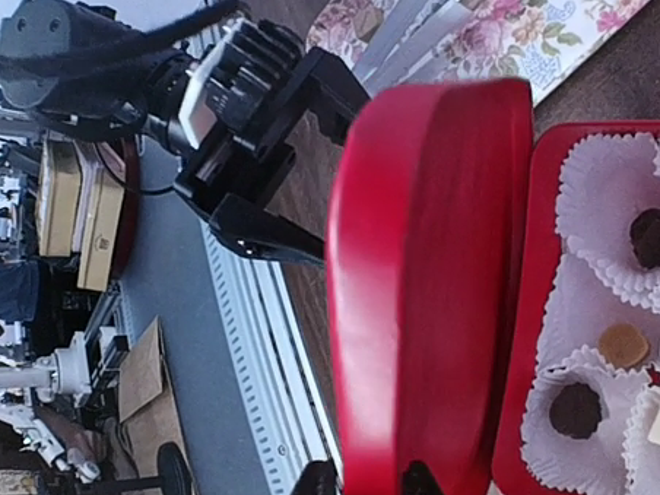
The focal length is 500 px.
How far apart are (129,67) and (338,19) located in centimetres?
21.4

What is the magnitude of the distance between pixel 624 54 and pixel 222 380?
1.652 ft

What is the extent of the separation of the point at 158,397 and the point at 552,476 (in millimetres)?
624

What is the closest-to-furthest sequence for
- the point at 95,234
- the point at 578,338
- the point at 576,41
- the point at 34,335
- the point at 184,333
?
the point at 578,338, the point at 576,41, the point at 184,333, the point at 95,234, the point at 34,335

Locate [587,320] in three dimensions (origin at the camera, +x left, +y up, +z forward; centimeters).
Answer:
(-12.3, -3.7, 21.5)

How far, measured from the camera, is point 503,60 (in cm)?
27.9

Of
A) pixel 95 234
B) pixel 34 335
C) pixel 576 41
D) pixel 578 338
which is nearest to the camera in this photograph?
pixel 578 338

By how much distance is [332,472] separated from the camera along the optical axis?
0.289 feet

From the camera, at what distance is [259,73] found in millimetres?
171

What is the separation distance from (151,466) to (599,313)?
75.1cm

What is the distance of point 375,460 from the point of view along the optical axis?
0.240ft

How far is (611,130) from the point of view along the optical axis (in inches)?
7.43

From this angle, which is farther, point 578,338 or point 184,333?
point 184,333

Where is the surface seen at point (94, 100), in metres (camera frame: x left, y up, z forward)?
(0.121, 0.073, 0.225)

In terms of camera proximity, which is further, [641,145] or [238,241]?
[238,241]

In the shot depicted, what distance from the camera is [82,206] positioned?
0.803m

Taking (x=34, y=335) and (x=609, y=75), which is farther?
(x=34, y=335)

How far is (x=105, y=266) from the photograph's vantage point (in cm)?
78.2

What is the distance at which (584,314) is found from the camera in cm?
21.5

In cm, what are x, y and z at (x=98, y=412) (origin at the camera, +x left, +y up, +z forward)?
(55.0, -39.6, 105.1)

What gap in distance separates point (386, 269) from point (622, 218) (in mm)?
190

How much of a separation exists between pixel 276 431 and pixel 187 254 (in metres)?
0.272

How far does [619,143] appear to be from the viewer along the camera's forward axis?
18.9 centimetres
